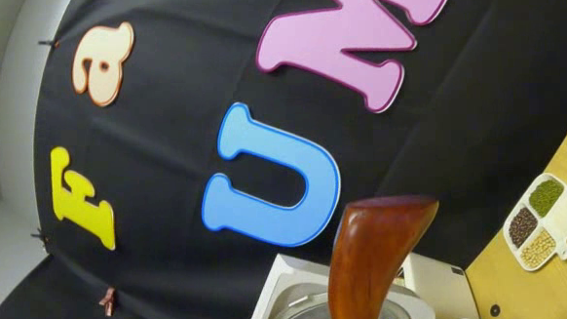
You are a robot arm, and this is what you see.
From where this photo was taken, how far away is the spot at pixel <369, 174>, in cm?
Answer: Approx. 62.0 cm
From this vantage point, how far off is the spot at pixel <536, 18>, in cm?
Answer: Approx. 40.5 cm
Let me know the depth of the spot at pixel <512, 161>. Answer in cm.
Answer: Approx. 52.1 cm
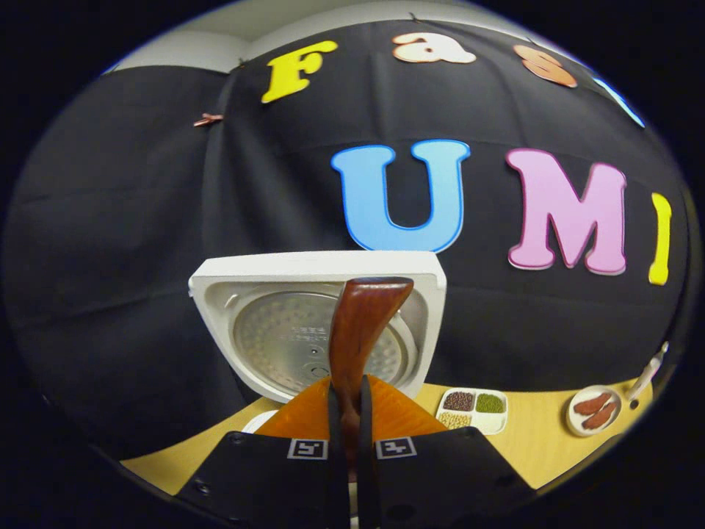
From where this photo was taken, how far away is the spot at pixel <255, 178>, in cm?
Answer: Approx. 54.7 cm
From this vantage point, how far off is the spot at pixel <474, 358>, in cm?
Answer: Approx. 51.5 cm
Let me know the depth of the spot at pixel <507, 150>. Answer in cm.
Answer: Approx. 37.9 cm
